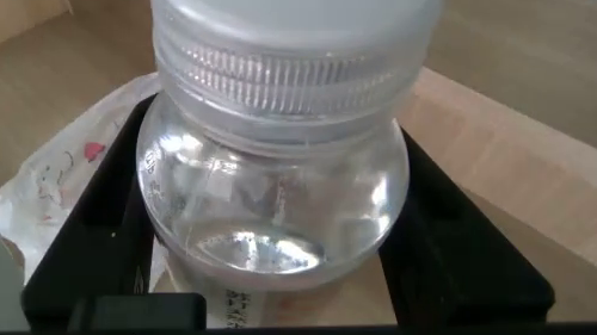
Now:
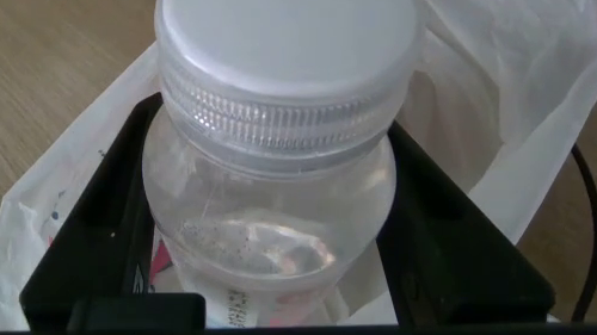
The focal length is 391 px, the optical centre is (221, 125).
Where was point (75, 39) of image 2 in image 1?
[61, 104]
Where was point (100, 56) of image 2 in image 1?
[74, 113]
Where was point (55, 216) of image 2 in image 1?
[35, 178]
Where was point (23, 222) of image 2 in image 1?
[21, 177]
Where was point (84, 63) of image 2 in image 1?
[64, 117]
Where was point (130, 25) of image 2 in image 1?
[93, 97]
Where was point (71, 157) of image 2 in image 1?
[45, 153]
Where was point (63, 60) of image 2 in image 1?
[53, 115]
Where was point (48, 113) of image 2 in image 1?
[40, 143]
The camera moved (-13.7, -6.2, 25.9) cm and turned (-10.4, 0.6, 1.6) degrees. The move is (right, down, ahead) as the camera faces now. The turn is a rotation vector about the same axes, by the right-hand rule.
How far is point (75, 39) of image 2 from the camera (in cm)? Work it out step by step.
Match in image 1: (61, 104)
Lens distortion: small
Without the rotation = (61, 104) rotated by (10.4, -0.6, -1.6) degrees = (50, 36)
Parallax in x = 50 − 75 = -25 px
Pixels from centre = 50 − 221 = -171 px
Depth = (focal length × move right − pixels from centre × move ahead) ÷ parallax = (391 × (-13.7) − (-171) × 25.9) ÷ (-25) = (-5356.7 − (-4428.9)) ÷ (-25) = -927.8 ÷ (-25) = 37.1 cm
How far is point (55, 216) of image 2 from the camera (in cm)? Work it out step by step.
Match in image 1: (35, 178)
Lens distortion: small
Without the rotation = (35, 178) rotated by (10.4, -0.6, -1.6) degrees = (32, 112)
Parallax in y = 112 − 216 = -104 px
Pixels from centre = 112 − 125 = -13 px
Depth = (focal length × move down − pixels from centre × move ahead) ÷ parallax = (391 × (-6.2) − (-13) × 25.9) ÷ (-104) = (-2424.2 − (-336.7)) ÷ (-104) = -2087.5 ÷ (-104) = 20.1 cm
